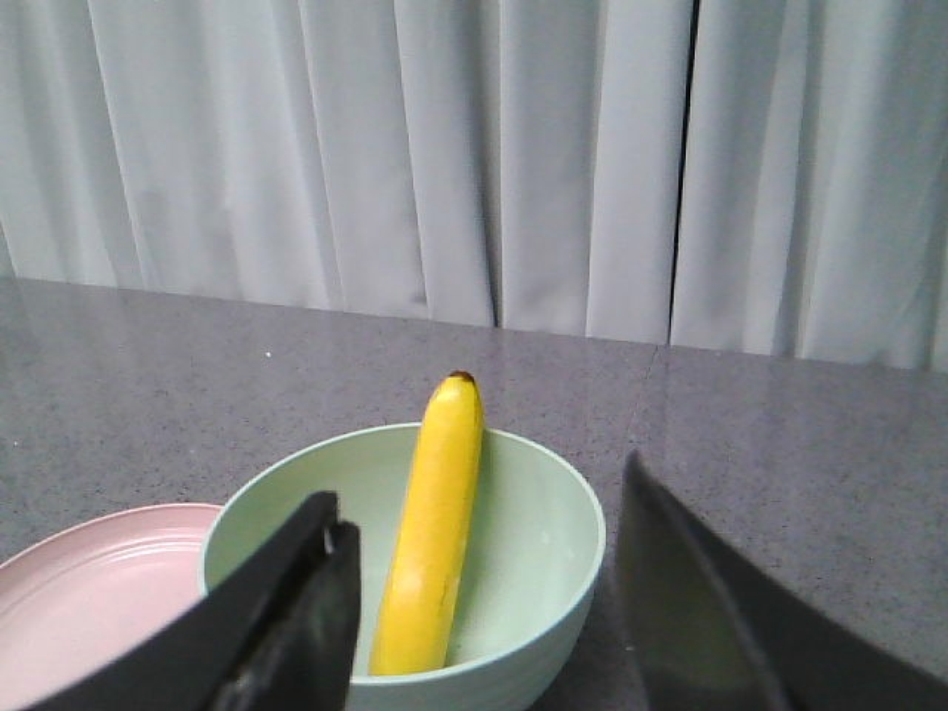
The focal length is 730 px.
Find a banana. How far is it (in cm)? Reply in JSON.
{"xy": [416, 613], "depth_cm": 36.7}
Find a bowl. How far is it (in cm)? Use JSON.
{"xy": [538, 526], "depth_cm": 42.6}
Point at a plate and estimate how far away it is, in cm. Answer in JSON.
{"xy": [91, 591], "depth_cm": 46.7}
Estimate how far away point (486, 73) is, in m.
0.757
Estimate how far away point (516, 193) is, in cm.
78.0
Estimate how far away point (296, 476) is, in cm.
42.8
